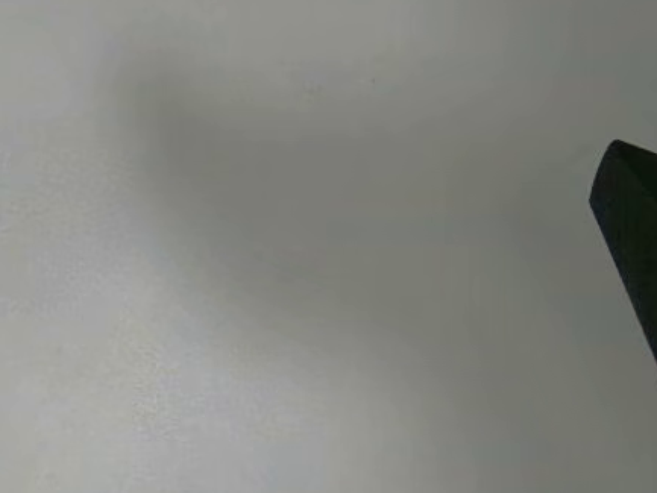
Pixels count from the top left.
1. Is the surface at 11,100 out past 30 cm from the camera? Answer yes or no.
No
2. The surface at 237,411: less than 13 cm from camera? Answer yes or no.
No
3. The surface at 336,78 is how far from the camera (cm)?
22.1
